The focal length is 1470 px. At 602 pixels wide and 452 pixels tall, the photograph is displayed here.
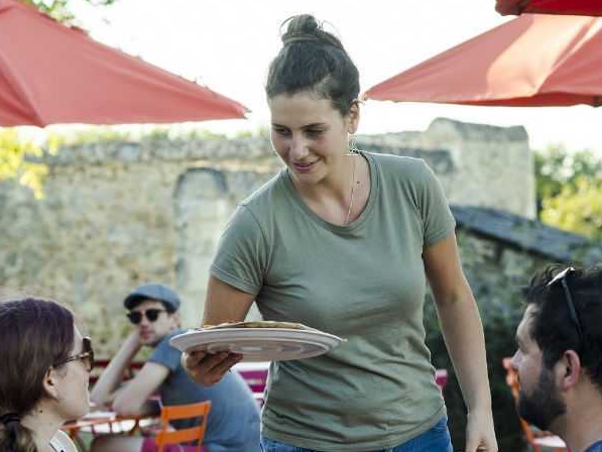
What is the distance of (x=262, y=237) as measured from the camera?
128 inches

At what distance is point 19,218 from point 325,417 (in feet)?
48.2

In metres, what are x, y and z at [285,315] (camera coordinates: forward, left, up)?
(3.29, 0.03, -0.20)

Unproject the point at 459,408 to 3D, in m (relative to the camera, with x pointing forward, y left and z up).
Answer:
(9.86, -1.06, -1.23)

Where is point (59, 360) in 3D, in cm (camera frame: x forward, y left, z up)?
(286, 46, -26)

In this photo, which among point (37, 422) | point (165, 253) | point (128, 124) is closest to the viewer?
point (37, 422)

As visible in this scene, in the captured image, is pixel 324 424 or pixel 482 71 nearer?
pixel 324 424

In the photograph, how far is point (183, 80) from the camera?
21.5ft

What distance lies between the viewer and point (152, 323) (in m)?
7.09

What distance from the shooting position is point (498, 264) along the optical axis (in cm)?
1112

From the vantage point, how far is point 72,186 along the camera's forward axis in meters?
17.3

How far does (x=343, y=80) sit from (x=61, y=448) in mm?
974

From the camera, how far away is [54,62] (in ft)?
20.7

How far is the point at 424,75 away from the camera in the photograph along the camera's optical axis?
6.99m

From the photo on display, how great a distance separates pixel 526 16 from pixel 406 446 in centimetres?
445

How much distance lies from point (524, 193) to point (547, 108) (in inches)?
424

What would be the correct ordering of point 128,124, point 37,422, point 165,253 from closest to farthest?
point 37,422
point 128,124
point 165,253

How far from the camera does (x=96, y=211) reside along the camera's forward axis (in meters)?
17.2

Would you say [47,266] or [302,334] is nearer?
[302,334]

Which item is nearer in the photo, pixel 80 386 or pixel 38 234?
pixel 80 386

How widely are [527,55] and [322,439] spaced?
390 centimetres

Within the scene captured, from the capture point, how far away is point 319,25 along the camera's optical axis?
328 cm

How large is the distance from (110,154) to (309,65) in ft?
46.7
